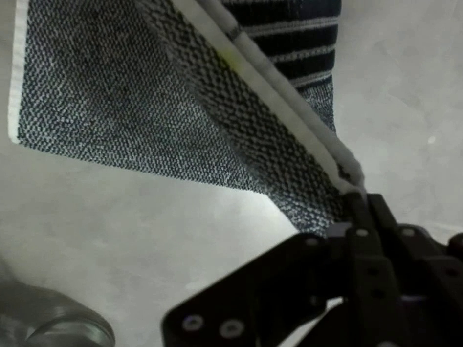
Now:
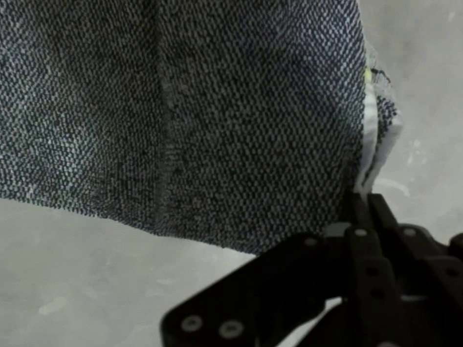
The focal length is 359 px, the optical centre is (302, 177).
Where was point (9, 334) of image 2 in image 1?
[160, 299]
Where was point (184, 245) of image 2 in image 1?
hidden
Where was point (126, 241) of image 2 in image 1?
[263, 244]
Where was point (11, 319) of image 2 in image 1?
[165, 288]
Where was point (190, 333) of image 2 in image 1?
on the gripper
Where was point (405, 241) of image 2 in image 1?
on the gripper
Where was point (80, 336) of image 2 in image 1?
hidden
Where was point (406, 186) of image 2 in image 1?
out of view
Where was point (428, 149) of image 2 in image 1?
out of view
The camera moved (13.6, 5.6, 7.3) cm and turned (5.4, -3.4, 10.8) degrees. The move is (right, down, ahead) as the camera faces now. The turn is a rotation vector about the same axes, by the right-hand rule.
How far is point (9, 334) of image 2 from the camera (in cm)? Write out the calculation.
Match in image 1: (160, 299)
Lens distortion: small
Without the rotation = (160, 299) rotated by (-5.4, 3.4, -10.8) degrees = (208, 358)
Shift in x = 208 - 9 = 199 px
Pixels from centre = 208 - 302 = -94 px
Depth = (focal length * move right - pixels from centre * move ahead) / shift = (359 * 13.6 - (-94) * 7.3) / 199 = (4882.4 - (-686.2)) / 199 = 5568.6 / 199 = 28.0 cm
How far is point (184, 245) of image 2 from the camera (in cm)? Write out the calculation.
Match in image 1: hidden, so can't triangulate
Estimated depth: about 29.1 cm
